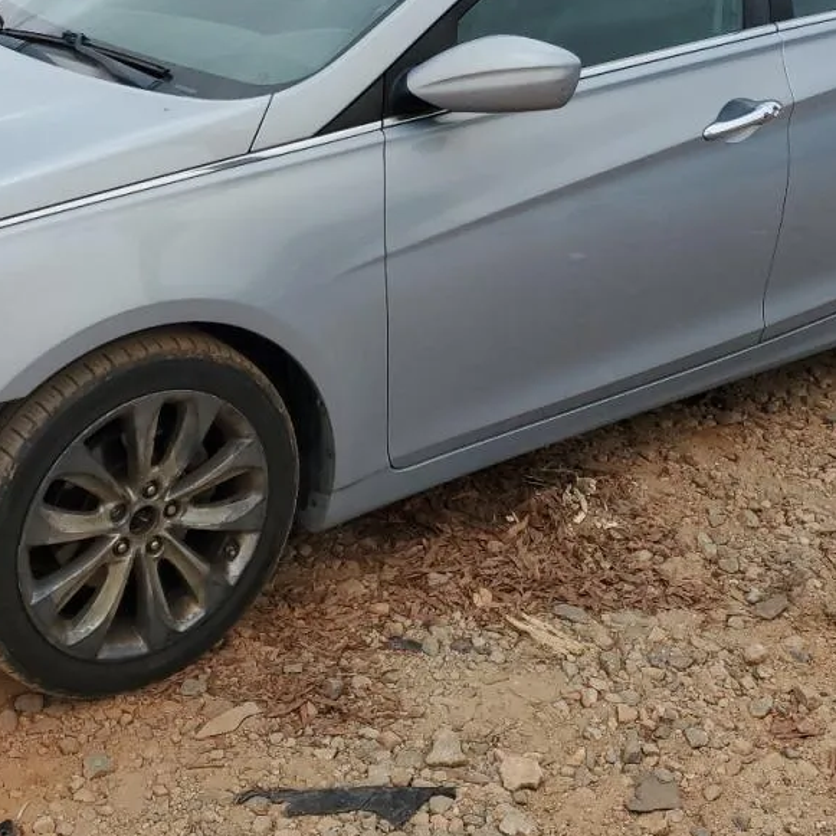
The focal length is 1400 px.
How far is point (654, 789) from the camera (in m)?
2.555
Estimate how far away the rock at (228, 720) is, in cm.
269.9
